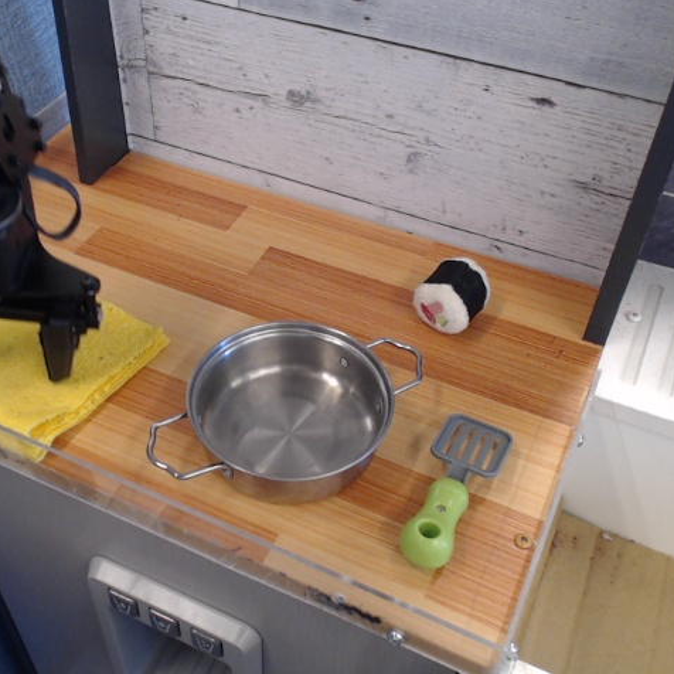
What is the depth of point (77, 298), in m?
0.423
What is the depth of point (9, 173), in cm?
35.4
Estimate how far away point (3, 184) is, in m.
0.367
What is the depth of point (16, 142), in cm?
35.4
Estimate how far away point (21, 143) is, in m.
0.361
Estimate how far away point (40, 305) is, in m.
0.423
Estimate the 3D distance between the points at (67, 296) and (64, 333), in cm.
2.0
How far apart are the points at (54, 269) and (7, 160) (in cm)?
7.9
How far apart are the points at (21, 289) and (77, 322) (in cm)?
3.3
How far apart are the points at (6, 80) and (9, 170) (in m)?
0.037
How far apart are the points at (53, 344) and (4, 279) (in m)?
0.045
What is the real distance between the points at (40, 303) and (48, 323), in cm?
1.4
